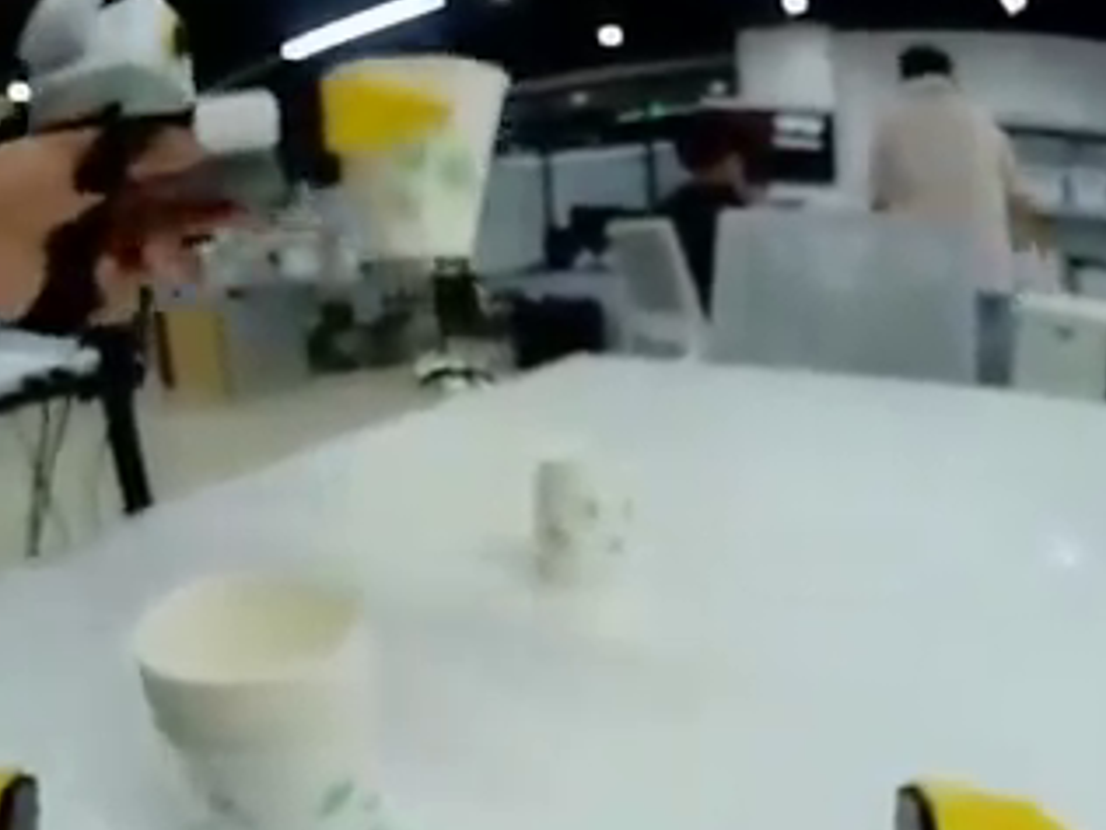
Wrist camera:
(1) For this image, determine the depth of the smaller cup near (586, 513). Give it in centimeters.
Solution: It's 42.5 centimeters away.
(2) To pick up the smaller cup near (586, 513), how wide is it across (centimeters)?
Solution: That'd be about 6.0 centimeters.
